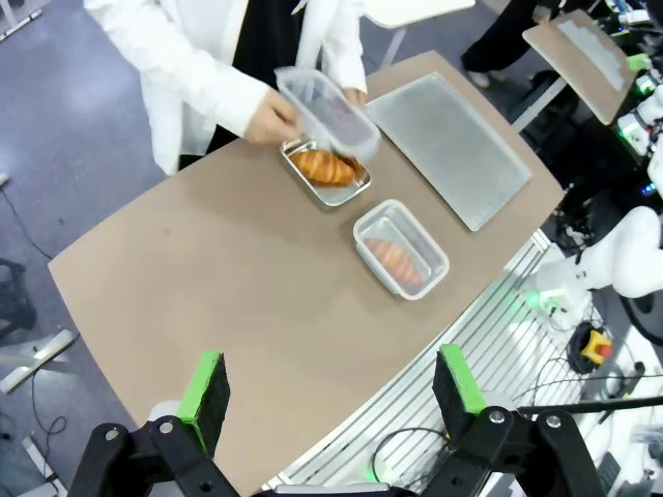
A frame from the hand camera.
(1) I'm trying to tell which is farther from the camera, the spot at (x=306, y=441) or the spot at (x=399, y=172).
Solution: The spot at (x=399, y=172).
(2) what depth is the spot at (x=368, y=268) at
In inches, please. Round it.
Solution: 30 inches.
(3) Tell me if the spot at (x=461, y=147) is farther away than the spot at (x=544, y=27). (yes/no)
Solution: No.
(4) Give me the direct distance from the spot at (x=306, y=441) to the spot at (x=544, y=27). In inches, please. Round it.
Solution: 85 inches.
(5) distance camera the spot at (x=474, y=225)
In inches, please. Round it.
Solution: 33 inches.
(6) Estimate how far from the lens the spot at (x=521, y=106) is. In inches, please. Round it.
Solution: 91 inches.
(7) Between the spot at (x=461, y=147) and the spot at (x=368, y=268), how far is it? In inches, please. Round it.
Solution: 17 inches.
